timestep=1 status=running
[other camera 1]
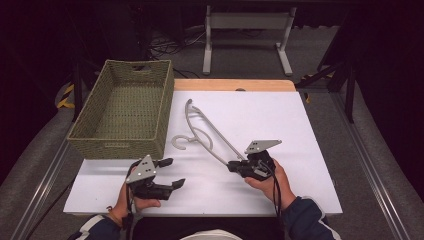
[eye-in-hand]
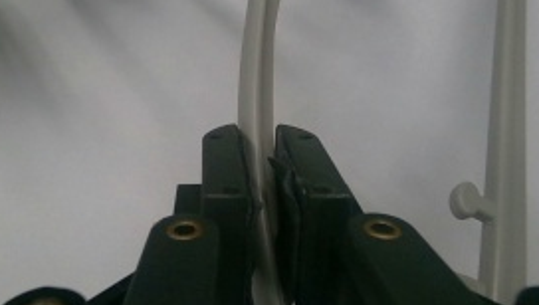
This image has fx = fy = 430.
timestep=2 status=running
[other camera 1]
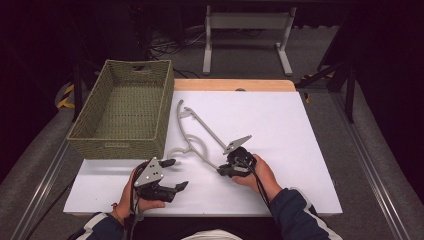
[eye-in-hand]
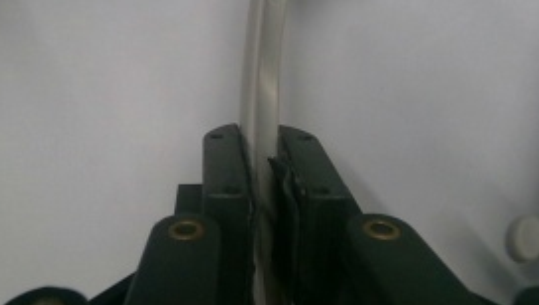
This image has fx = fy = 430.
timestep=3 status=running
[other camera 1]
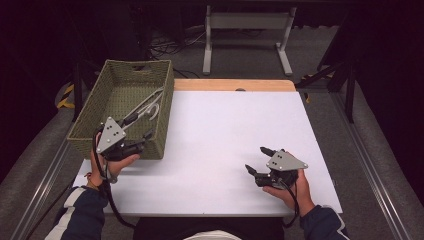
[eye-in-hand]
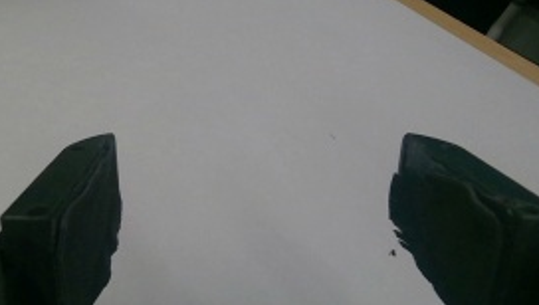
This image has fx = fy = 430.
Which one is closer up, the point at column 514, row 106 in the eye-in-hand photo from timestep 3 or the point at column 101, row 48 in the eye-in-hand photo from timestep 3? the point at column 101, row 48 in the eye-in-hand photo from timestep 3
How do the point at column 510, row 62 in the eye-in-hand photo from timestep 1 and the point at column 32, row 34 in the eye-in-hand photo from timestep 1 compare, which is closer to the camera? the point at column 510, row 62 in the eye-in-hand photo from timestep 1
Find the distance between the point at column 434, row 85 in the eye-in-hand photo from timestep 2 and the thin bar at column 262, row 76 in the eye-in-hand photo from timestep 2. about 5.1 centimeters
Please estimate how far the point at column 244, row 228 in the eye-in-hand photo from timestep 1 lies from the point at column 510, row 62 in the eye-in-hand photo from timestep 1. about 16.2 centimeters
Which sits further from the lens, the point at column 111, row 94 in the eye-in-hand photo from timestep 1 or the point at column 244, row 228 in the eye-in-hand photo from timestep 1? the point at column 111, row 94 in the eye-in-hand photo from timestep 1
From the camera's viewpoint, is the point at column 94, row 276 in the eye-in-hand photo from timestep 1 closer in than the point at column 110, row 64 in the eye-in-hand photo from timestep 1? yes
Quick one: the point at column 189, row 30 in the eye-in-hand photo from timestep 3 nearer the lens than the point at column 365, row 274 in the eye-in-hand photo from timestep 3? no
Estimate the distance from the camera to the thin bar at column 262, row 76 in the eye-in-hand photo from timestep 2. about 9.9 centimeters
